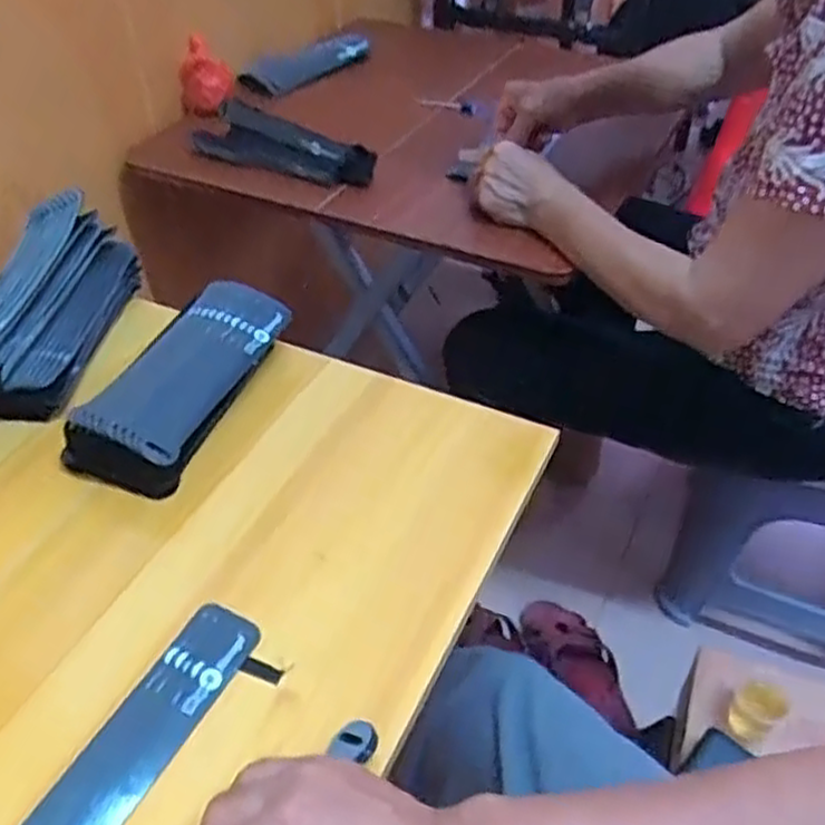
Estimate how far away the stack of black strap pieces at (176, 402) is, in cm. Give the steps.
Edge pixels: (238, 282), (102, 481)
Physical size ≈ 19.5 cm
Size in the image = √((238 − 102)² + (481 − 282)²) = 241 px
Focal length ≈ 810 px
Distance from the camera = focal length × physical size / size in the image = 810 × 19.5 / 241 = 65.5 cm
